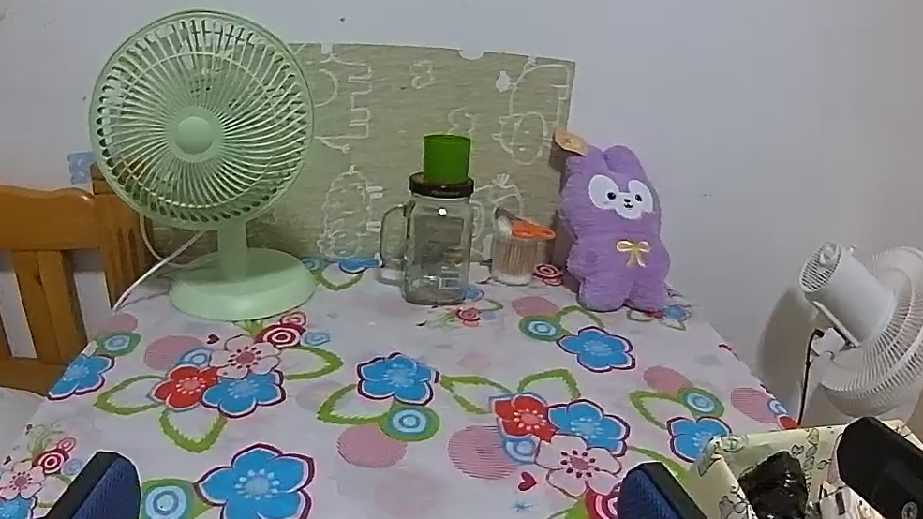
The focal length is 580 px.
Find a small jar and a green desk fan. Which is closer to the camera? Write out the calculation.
Small jar: at (518, 248), depth: about 69.0 cm
Green desk fan: at (206, 162), depth: about 49.5 cm
Depths: 49.5 < 69.0
Answer: green desk fan
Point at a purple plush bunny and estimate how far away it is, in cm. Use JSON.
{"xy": [617, 230], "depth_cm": 64.0}
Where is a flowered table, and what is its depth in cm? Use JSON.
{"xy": [331, 416], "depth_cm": 46.6}
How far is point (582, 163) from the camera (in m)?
0.69
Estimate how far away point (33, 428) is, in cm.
41.8
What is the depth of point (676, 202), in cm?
75.0
